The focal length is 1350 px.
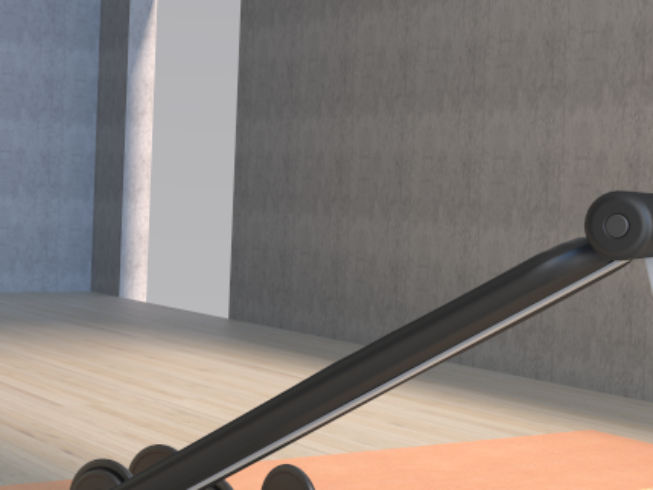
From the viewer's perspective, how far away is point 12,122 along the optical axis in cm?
888

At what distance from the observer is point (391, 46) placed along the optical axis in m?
6.40

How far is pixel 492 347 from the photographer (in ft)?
18.9

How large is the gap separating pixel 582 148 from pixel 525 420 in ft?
4.38

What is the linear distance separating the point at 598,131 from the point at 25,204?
4.79 m

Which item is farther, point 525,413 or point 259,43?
point 259,43

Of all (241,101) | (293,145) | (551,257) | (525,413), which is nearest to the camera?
(551,257)

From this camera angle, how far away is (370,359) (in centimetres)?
174

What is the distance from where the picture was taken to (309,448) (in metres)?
3.87

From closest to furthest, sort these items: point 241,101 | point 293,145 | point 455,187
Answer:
point 455,187 → point 293,145 → point 241,101

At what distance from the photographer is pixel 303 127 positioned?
7.04 metres

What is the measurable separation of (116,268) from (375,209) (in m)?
2.91

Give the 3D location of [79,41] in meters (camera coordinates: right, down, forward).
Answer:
(-1.64, -1.36, 9.10)

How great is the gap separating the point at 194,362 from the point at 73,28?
407 centimetres

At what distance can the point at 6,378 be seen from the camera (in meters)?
5.04

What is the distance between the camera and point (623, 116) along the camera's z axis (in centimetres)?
515

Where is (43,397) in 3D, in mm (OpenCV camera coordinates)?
(-953, 516, 4608)

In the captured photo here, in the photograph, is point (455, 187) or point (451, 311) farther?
point (455, 187)

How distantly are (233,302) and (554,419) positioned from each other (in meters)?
3.36

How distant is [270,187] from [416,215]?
131cm

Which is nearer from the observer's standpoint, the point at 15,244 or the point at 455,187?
the point at 455,187

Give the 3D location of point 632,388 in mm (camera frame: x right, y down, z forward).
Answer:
(1165, 548, 5090)

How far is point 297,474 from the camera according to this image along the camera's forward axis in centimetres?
274
